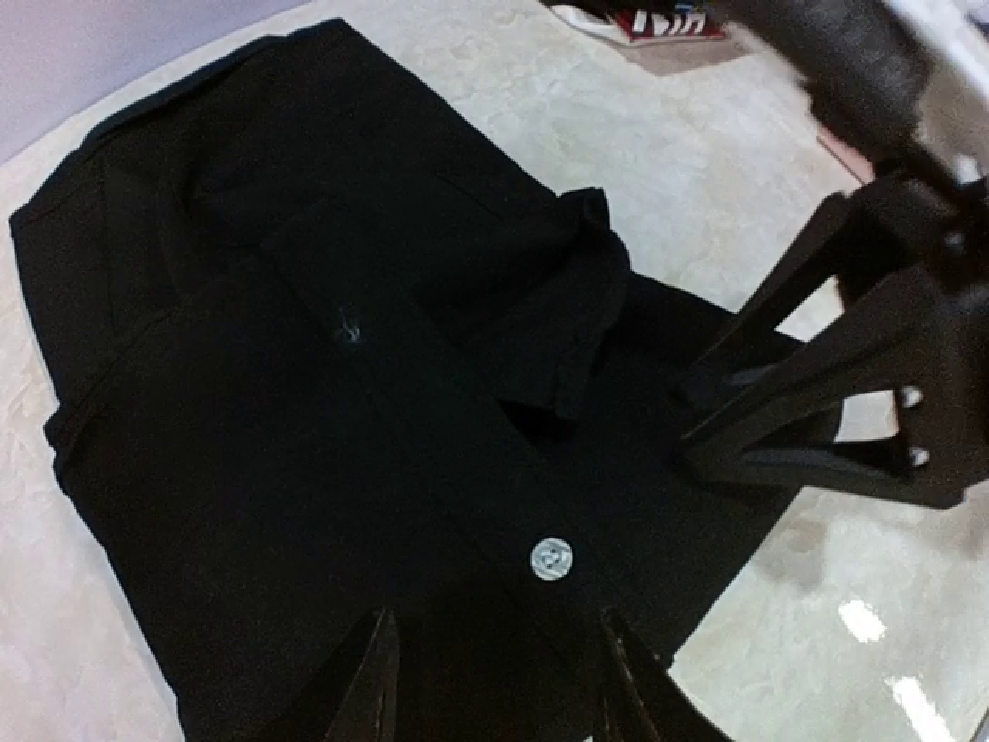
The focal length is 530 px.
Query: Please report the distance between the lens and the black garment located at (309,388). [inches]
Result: 6.2 inches.
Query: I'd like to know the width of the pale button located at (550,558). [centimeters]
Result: 1.1 centimeters.
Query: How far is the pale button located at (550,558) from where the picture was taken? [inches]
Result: 5.2 inches.
